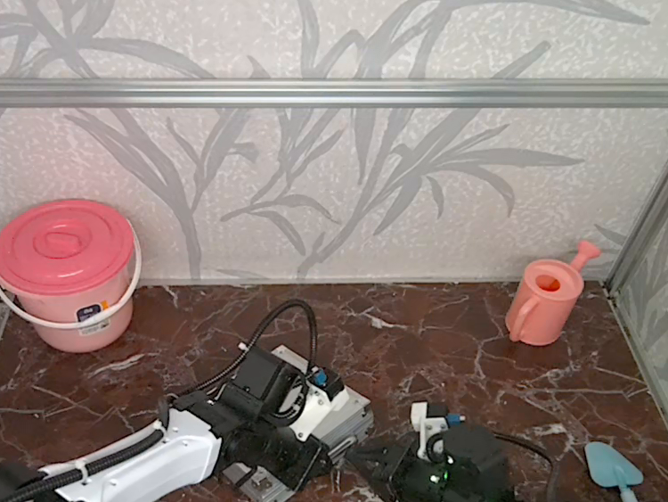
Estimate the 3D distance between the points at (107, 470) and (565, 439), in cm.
76.7
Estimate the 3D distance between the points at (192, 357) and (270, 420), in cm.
38.1
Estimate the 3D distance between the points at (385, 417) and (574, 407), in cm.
31.2
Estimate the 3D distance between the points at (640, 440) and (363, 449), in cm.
47.7
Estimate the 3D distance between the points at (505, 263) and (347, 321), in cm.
33.9
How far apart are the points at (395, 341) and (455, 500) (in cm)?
43.7
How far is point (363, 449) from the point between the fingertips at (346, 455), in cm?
3.0
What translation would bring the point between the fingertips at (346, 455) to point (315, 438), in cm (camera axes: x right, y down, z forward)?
-4.7, -3.5, -8.3
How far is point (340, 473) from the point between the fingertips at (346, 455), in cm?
10.7
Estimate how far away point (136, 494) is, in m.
0.55
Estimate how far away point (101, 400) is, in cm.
107.5
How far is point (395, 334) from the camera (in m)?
1.16
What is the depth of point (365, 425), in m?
0.94
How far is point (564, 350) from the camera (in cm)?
114.5
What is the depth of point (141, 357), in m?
1.13
